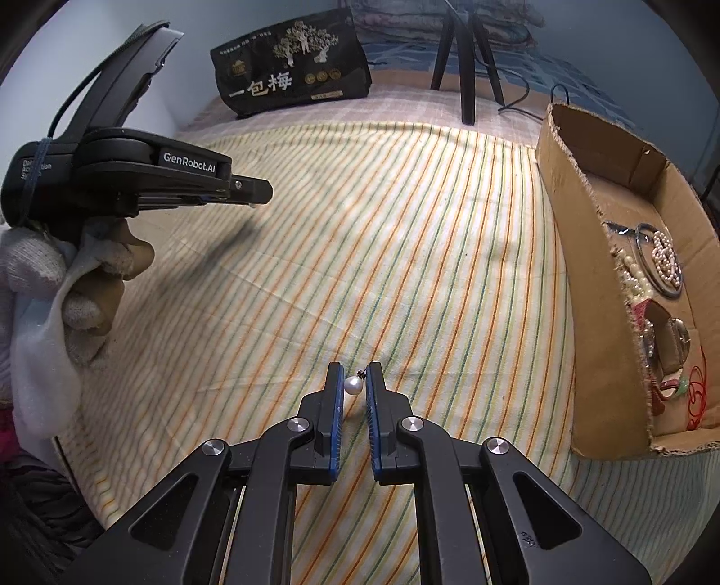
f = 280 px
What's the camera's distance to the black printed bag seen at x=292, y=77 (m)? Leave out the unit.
0.304

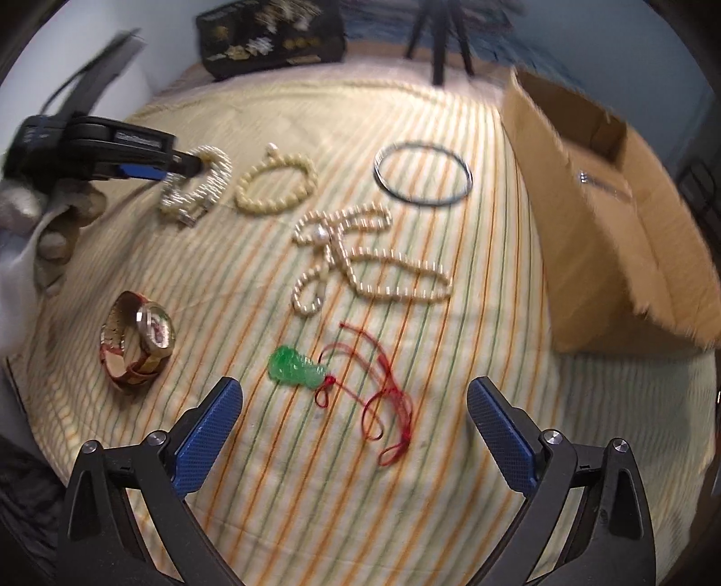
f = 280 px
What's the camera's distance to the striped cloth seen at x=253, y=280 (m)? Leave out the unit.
0.148

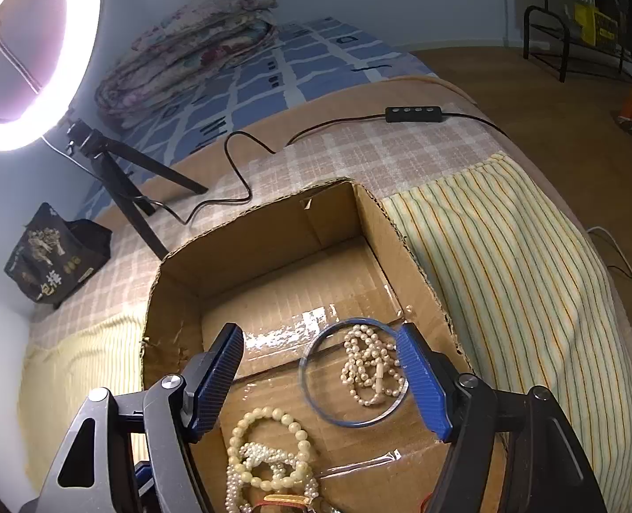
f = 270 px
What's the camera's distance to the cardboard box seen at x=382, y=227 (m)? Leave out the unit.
0.154

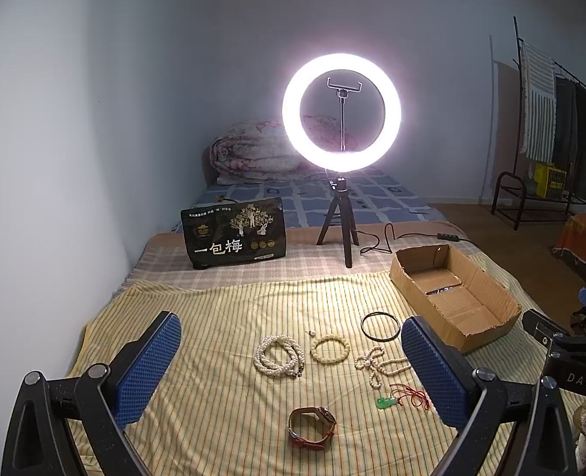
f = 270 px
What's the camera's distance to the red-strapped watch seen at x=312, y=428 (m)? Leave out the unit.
0.276

